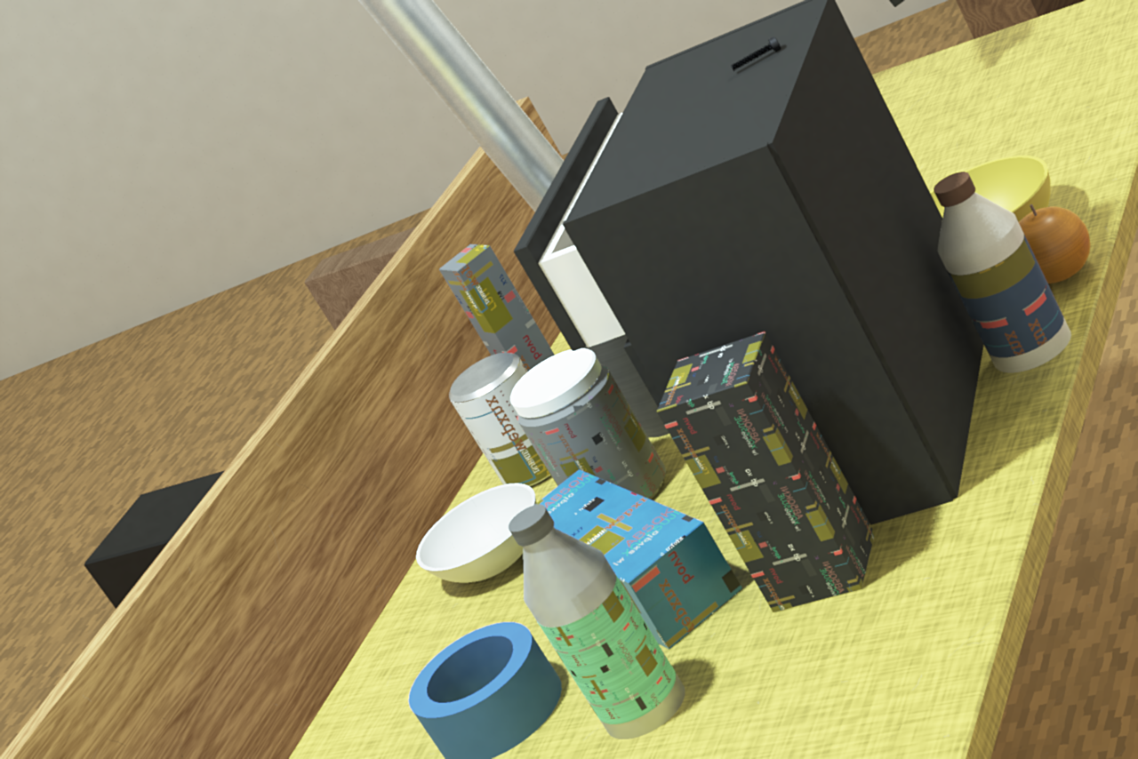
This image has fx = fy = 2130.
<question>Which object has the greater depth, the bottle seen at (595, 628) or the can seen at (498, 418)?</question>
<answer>The can</answer>
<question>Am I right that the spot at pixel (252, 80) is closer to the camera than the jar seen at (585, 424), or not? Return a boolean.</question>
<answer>False</answer>
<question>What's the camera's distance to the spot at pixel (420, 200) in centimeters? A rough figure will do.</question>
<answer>564 cm</answer>
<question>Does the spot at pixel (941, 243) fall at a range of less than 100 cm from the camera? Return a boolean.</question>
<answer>False</answer>
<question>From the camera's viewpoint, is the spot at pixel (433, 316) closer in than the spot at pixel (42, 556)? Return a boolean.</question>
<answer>True</answer>
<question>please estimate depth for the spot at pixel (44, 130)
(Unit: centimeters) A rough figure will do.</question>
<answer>583 cm</answer>
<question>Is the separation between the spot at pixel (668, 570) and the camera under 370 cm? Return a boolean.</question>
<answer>True</answer>
